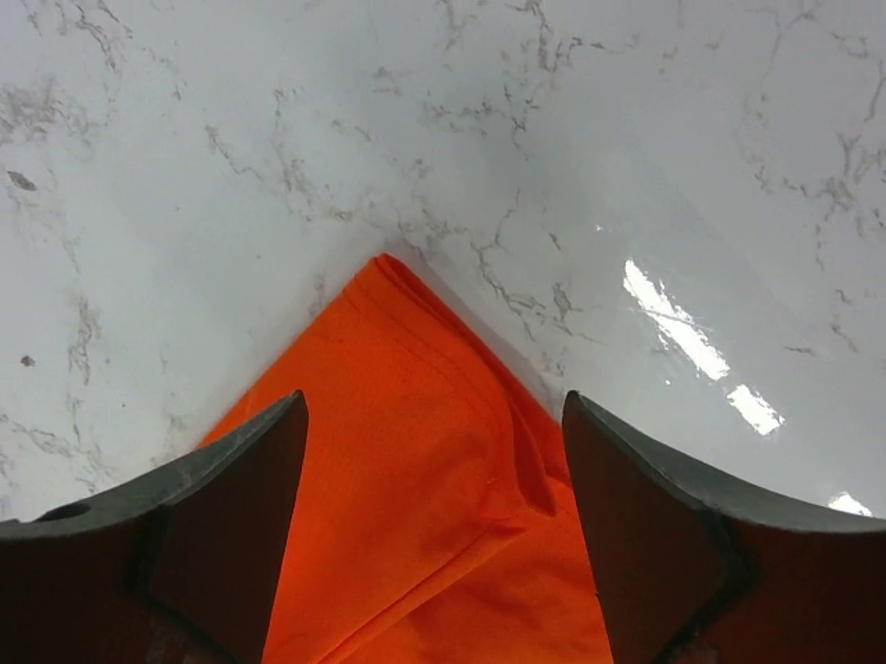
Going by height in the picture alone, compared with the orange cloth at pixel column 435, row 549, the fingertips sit higher.
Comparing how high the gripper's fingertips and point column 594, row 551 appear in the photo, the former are higher.
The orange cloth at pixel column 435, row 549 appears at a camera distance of 22 cm.
